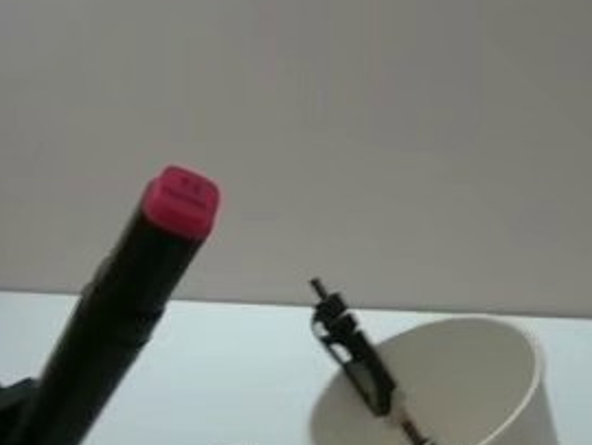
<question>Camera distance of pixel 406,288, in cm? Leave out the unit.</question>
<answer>57.0</answer>
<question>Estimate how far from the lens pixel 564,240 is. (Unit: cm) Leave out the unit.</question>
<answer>46.8</answer>
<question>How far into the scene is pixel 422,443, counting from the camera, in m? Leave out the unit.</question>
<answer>0.337</answer>
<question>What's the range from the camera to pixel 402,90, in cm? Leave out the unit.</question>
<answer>48.0</answer>
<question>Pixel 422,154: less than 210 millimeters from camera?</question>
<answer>No</answer>
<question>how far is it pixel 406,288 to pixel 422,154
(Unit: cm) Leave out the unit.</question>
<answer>11.1</answer>
